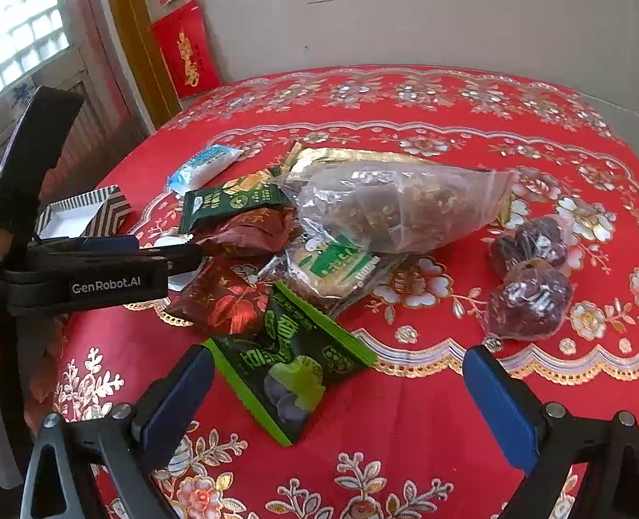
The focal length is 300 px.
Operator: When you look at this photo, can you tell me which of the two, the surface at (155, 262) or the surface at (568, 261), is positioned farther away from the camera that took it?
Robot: the surface at (568, 261)
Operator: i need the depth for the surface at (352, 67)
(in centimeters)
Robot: approximately 50.4 cm
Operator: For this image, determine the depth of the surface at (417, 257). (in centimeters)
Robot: approximately 18.2 cm
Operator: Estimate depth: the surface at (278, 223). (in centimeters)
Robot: approximately 19.7 cm
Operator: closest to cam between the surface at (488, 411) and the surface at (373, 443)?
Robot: the surface at (488, 411)
